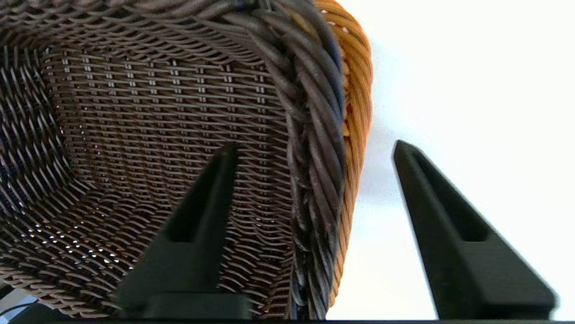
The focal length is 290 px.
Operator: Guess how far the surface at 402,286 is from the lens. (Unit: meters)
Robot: 0.276 m
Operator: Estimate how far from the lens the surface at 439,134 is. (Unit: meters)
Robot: 0.222 m
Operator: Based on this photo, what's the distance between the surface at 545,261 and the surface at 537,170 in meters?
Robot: 0.077 m
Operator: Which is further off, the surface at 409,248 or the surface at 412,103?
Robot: the surface at 409,248
